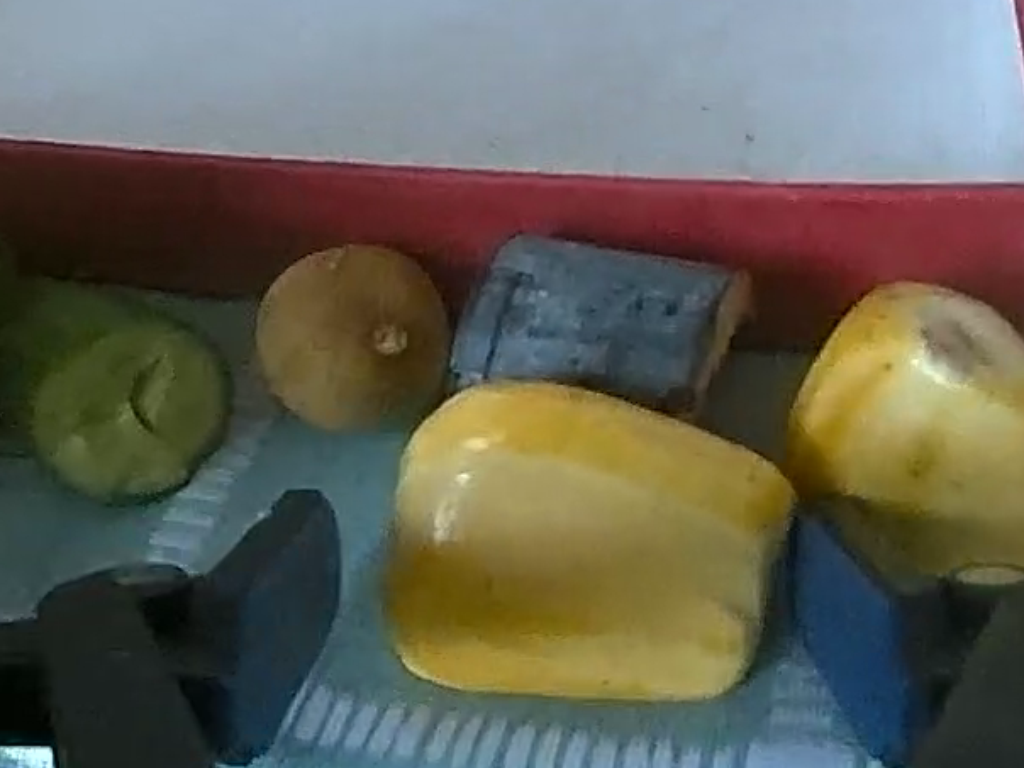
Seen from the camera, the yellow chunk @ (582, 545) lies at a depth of 14.3cm.
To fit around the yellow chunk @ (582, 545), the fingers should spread 4.6cm.
